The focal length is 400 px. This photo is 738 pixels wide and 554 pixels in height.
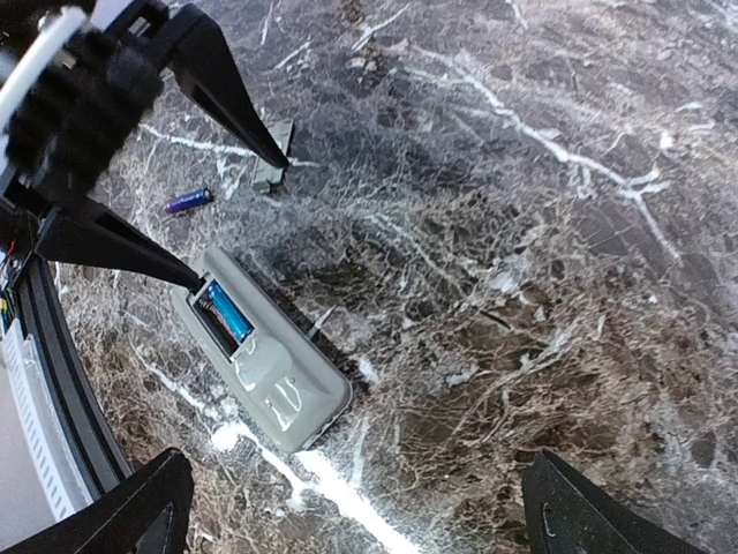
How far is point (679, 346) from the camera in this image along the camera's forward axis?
0.143 metres

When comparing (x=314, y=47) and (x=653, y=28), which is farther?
(x=314, y=47)

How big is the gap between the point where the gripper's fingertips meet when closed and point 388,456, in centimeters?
8.9

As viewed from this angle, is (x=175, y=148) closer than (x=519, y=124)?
No

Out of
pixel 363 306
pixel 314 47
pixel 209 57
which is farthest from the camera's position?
pixel 314 47

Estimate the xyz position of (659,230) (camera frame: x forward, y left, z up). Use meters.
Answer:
(0.163, -0.156, 0.025)

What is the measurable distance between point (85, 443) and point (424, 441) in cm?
26.2

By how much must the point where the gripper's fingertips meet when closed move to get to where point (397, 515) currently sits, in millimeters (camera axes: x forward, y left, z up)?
(70, -18, -60)

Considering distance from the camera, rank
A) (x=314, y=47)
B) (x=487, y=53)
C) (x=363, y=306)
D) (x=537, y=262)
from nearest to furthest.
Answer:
(x=537, y=262), (x=363, y=306), (x=487, y=53), (x=314, y=47)

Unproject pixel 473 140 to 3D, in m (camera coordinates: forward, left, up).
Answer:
(0.217, -0.068, 0.081)

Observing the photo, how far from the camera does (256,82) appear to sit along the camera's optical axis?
0.308 m

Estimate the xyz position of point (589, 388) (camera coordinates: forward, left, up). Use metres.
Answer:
(0.154, -0.105, -0.050)

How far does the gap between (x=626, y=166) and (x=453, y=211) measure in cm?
10.5

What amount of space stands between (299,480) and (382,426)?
0.053 meters

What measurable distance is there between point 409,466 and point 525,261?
11.4 cm

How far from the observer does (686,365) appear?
0.139 m

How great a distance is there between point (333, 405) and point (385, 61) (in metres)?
0.238

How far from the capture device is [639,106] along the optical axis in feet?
0.612

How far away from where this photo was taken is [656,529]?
0.050 metres

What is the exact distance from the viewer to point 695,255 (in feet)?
0.498

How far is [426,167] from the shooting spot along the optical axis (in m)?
0.221

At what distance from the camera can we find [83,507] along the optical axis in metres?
0.221

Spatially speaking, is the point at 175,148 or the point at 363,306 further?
the point at 175,148

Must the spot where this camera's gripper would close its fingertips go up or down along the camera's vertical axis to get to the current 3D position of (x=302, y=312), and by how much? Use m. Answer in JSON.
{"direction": "up", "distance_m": 0.033}

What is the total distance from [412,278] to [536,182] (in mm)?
86

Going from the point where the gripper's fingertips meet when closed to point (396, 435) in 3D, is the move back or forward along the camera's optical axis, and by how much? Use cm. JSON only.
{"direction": "forward", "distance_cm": 8.4}

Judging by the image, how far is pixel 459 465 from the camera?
163 mm
